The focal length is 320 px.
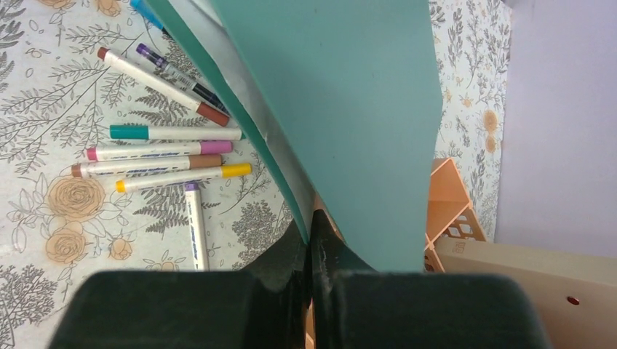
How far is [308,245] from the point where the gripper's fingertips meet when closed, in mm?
49

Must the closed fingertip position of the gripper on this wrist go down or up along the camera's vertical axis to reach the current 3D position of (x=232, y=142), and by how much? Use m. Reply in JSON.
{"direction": "up", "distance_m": 0.055}

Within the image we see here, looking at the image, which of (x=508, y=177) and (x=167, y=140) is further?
(x=508, y=177)

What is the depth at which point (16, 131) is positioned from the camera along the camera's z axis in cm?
24.8

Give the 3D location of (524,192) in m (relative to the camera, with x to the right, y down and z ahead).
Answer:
(0.351, 0.023, 0.513)

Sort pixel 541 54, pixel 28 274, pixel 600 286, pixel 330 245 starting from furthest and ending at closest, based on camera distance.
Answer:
pixel 541 54 → pixel 28 274 → pixel 600 286 → pixel 330 245

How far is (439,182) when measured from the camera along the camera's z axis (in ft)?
1.26

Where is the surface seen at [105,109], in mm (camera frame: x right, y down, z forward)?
(-182, -61, 277)

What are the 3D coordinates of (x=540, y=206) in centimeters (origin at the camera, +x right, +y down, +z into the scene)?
(35.9, 4.5, 48.8)

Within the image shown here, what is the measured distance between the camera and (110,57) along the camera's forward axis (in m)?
0.27

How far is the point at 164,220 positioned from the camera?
0.29 meters

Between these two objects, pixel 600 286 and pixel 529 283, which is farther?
pixel 529 283

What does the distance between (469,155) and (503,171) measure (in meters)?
0.09

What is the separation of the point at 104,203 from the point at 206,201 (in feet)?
0.28

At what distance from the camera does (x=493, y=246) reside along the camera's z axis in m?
0.30

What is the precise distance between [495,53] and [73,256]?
67.5cm

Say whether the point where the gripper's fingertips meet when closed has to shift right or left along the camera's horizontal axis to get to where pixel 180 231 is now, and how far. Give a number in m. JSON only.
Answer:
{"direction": "left", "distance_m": 0.125}

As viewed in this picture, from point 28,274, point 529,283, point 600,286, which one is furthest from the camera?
point 529,283

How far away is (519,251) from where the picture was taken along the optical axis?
0.28 metres

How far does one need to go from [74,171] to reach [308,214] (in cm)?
24.2

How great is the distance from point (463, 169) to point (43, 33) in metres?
0.54

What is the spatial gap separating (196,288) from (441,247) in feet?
1.18

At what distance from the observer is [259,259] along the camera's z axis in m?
0.09

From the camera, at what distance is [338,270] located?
0.259 ft

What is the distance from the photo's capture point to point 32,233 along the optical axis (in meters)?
0.25

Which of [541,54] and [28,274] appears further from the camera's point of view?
[541,54]

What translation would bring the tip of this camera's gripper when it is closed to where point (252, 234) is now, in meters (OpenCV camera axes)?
(-0.062, 0.042, 0.186)
